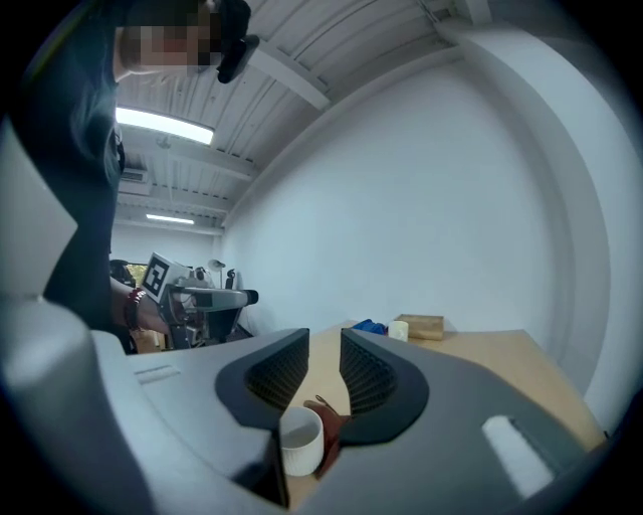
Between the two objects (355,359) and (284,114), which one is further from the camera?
(284,114)

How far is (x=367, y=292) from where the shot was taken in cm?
96.5

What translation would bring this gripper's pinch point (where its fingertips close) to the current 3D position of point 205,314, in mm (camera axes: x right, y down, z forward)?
(-189, 48, 101)

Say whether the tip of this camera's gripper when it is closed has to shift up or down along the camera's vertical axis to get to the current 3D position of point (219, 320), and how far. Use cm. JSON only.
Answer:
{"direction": "down", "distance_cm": 5.9}

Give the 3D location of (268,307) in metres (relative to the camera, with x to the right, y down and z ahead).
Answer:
(-0.731, 0.721, 1.934)

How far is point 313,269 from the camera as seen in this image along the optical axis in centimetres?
134.7

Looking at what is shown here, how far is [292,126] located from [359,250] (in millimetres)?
2021

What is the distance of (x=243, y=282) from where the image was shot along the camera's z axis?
8.660 ft

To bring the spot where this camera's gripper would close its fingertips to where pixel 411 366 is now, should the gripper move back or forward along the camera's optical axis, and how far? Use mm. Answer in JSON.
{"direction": "back", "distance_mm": 54}

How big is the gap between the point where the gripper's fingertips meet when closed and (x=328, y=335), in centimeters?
78.8

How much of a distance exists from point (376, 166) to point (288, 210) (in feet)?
3.56

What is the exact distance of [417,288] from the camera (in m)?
0.74

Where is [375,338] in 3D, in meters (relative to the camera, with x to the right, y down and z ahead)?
(0.034, 0.055, 0.089)

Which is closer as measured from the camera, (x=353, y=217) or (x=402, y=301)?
(x=402, y=301)

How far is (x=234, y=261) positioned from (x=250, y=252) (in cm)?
99.6

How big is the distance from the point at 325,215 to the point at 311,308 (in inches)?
32.98

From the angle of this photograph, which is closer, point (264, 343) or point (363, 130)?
point (264, 343)

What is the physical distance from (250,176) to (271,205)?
3.424ft

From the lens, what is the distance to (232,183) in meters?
3.08

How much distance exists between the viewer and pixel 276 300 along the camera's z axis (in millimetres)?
1795

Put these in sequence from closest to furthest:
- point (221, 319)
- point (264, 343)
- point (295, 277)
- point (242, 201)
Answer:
point (264, 343) < point (221, 319) < point (295, 277) < point (242, 201)

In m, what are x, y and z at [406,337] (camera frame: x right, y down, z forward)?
(0.354, 0.352, 0.548)

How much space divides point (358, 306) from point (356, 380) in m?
0.99

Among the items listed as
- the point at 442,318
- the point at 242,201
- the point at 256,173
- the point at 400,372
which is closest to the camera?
the point at 400,372

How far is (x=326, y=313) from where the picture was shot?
121.7 centimetres

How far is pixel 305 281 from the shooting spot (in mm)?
1422

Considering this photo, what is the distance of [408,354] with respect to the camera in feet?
0.21
